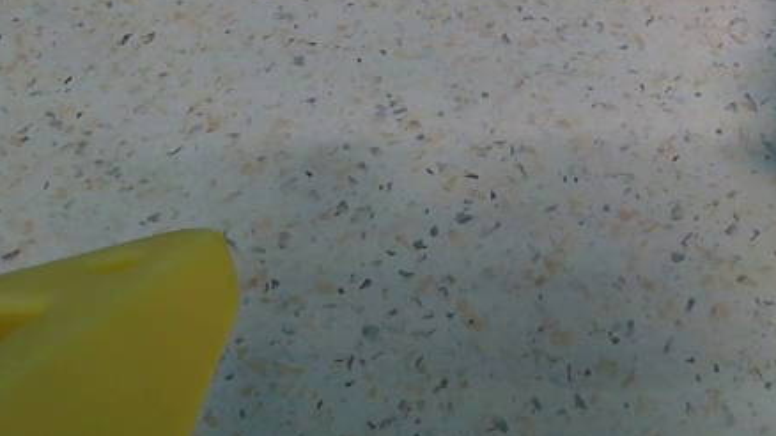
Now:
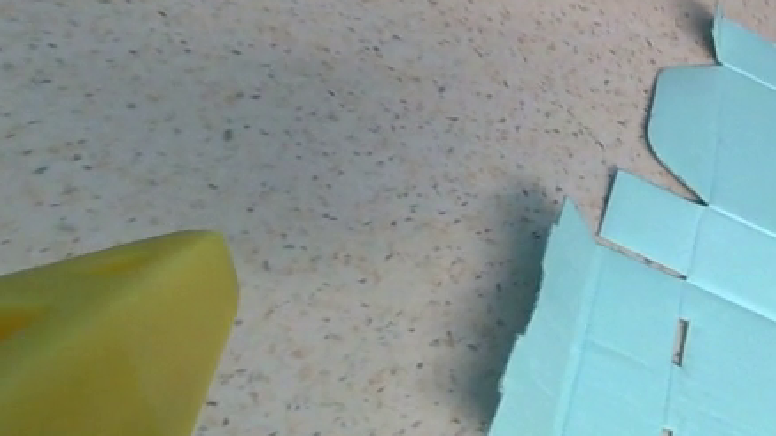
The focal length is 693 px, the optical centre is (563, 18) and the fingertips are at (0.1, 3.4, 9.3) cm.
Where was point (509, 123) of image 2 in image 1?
out of view
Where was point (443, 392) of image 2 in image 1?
[759, 159]
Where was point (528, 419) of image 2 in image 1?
out of view
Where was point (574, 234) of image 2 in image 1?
out of view
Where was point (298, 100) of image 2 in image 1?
out of view
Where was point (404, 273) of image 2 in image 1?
[674, 37]
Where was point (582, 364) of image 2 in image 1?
out of view
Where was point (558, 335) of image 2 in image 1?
out of view
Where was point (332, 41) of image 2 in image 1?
out of view
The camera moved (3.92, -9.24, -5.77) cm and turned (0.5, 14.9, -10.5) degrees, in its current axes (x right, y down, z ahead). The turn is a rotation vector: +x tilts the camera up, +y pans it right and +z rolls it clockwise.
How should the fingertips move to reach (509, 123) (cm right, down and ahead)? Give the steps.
Match in image 1: out of view, so can't triangulate
Depth by eye ≈ 33.5 cm
Right of the camera = (x − centre x) × depth ÷ focal length = (509 − 563) × 33.5 ÷ 693 = -2.6 cm
Down from the camera = (y − centre y) × depth ÷ focal length = (123 − 18) × 33.5 ÷ 693 = 5.1 cm
Offset = (right, down, depth) − fingertips = (-2.6, 5.1, 33.5) − (0.1, 3.4, 9.3) = (-2.7, 1.7, 24.2) cm
If I closed now, would that point be between the fingertips? no
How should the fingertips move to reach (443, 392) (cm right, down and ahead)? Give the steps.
Match in image 1: (759, 159)
Lens distortion: small
Corrected for the turn = (759, 159) rotated by (-0.5, -14.9, 10.5) degrees = (547, 177)
Disparity in y = 177 − 392 = -215 px
Pixels from centre = 177 − 18 = 159 px
Depth = (focal length × move down − pixels from centre × move ahead) ÷ disparity = (693 × (-9.24) − 159 × (-5.77)) ÷ (-215) = (-6403.32 − (-917.43)) ÷ (-215) = -5485.89 ÷ (-215) = 25.5 cm
Right of the camera ≈ -4.5 cm
Down from the camera ≈ 13.9 cm
Offset = (right, down, depth) − fingertips = (-4.5, 13.9, 25.5) − (0.1, 3.4, 9.3) = (-4.6, 10.5, 16.2) cm
If I closed now, would that point be between the fingertips? no
